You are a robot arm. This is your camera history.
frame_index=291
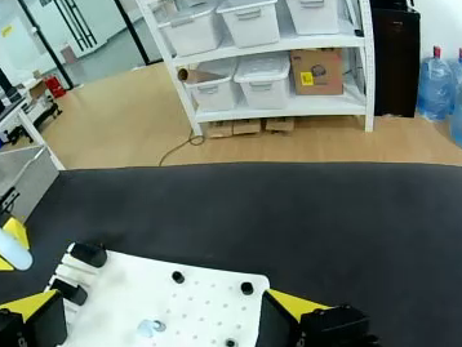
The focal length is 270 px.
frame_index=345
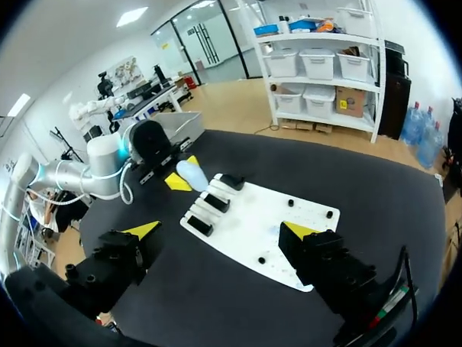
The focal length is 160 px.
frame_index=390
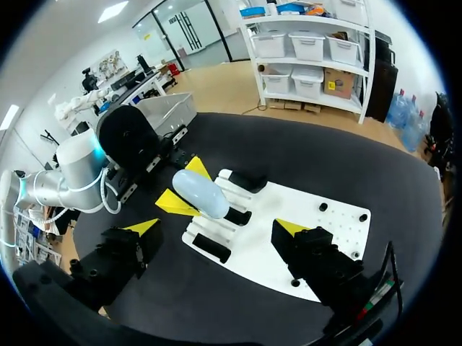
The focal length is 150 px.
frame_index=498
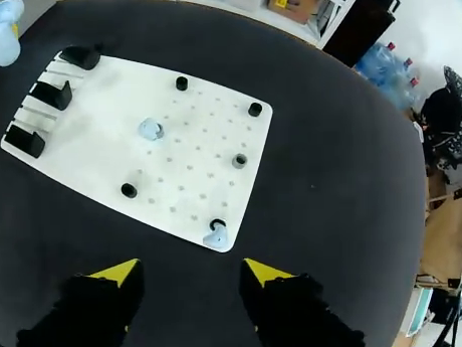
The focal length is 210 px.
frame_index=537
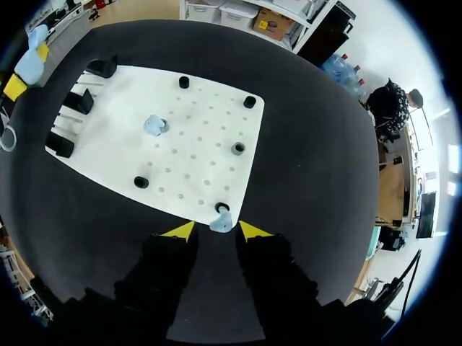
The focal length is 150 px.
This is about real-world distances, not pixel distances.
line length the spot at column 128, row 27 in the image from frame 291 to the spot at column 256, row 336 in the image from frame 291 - 3.9 m
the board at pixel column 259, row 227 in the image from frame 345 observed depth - 0.3 m
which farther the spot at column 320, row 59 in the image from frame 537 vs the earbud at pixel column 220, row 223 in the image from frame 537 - the spot at column 320, row 59 in the image from frame 537
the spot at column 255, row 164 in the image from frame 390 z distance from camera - 0.3 m
